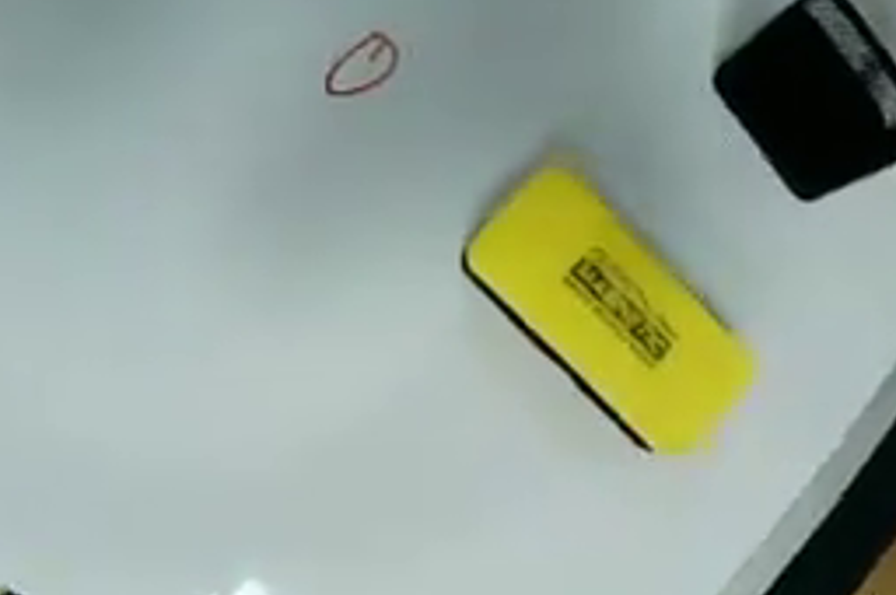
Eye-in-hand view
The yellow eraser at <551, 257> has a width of 5.2 centimeters.
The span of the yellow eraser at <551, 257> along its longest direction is 11.2 centimeters.
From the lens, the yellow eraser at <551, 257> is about 25.5 centimeters away.
